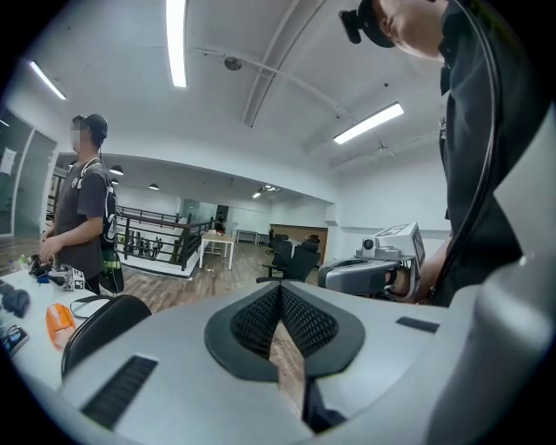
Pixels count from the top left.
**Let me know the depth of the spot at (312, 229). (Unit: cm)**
About 471.6cm from the camera.

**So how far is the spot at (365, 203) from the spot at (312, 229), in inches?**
It comes to 85.4in.

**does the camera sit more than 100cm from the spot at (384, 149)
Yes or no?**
Yes.

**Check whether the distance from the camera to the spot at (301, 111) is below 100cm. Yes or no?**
No.

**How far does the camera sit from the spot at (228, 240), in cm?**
Somewhere near 319.6cm.

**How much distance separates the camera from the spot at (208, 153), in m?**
Around 2.275m.

